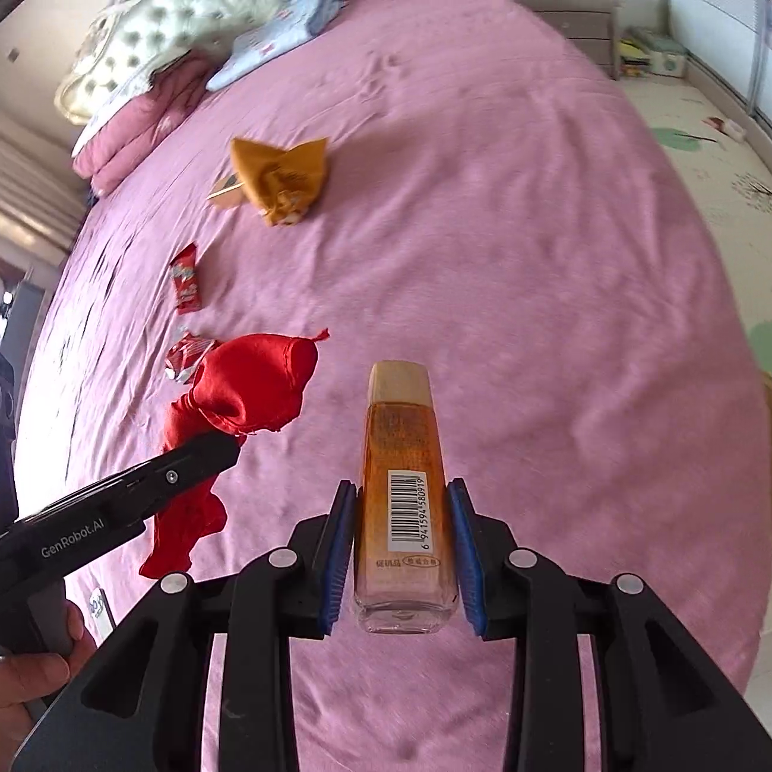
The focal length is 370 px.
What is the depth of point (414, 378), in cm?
15.9
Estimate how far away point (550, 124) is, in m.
0.275
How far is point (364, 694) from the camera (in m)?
0.210
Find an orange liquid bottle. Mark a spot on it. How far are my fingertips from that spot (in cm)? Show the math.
Where the fingertips would meet: at (402, 499), depth ≈ 12.9 cm
Orange liquid bottle: at (406, 585), depth ≈ 8.9 cm
Forward = object depth - fingertip depth = 8.9 - 12.9 = -4.0 cm
Right of the fingertips ≈ 0.1 cm
Down from the fingertips ≈ 1.4 cm
Straight-line distance = sqrt(forward^2 + right^2 + down^2) = sqrt((-4.0)^2 + 0.1^2 + 1.4^2) = 4.2 cm
